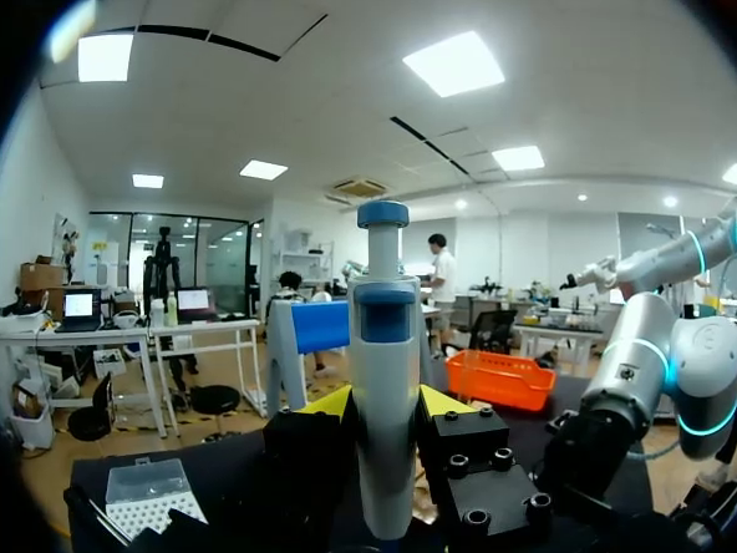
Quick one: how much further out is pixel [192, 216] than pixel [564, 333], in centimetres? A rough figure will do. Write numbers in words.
Three hundred thirty centimetres
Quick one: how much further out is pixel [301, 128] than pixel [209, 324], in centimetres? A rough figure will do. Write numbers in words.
One hundred one centimetres
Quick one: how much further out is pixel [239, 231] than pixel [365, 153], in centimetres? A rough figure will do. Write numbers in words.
Two hundred thirty-eight centimetres
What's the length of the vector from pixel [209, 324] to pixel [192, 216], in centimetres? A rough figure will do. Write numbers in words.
Four hundred fifty-four centimetres
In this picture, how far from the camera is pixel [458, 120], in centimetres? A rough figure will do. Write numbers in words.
Two hundred twenty-one centimetres
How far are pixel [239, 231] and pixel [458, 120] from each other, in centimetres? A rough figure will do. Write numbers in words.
Five hundred eleven centimetres
